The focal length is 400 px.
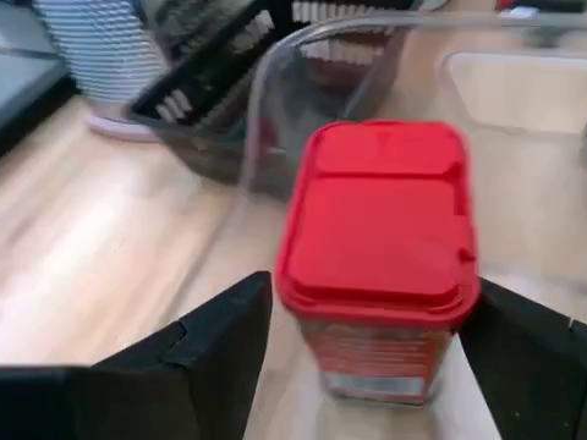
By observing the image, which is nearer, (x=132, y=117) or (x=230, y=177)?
(x=132, y=117)

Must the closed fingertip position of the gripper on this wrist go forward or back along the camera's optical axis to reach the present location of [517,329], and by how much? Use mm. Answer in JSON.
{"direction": "back", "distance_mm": 37}

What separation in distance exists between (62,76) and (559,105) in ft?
1.174

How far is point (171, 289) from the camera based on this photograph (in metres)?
0.204

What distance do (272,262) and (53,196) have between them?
0.524ft

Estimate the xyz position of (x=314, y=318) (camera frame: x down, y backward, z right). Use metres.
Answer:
(0.022, -0.087, 0.005)

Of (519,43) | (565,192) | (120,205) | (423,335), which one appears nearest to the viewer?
(423,335)

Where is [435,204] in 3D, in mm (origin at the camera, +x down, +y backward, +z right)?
(-4, -91, 34)

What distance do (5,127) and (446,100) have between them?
1.001 ft

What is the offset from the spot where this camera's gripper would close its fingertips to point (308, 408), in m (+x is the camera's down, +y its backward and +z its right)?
(0.054, -0.047, -0.014)

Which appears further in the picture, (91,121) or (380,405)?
(91,121)

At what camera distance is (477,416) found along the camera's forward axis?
14.1 cm

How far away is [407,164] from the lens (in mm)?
98

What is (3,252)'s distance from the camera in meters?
0.242

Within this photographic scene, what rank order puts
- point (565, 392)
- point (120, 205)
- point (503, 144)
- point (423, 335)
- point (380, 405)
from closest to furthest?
point (565, 392) → point (423, 335) → point (380, 405) → point (503, 144) → point (120, 205)

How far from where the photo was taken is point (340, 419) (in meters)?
0.149

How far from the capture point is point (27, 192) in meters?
0.273

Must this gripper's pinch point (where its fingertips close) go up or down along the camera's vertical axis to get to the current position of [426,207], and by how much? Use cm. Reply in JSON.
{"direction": "up", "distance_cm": 2.3}

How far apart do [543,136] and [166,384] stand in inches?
9.68

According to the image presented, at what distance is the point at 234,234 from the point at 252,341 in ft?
0.437

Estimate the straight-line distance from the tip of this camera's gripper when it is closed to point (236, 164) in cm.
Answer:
11.5

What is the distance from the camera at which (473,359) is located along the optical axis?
0.296ft

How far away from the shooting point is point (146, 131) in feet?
0.896

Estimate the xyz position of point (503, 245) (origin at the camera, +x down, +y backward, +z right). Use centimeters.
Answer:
(1.2, -18.3, 10.2)

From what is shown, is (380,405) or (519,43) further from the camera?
(519,43)

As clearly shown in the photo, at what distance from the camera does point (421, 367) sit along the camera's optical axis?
0.334 feet

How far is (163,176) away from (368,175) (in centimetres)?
18.9
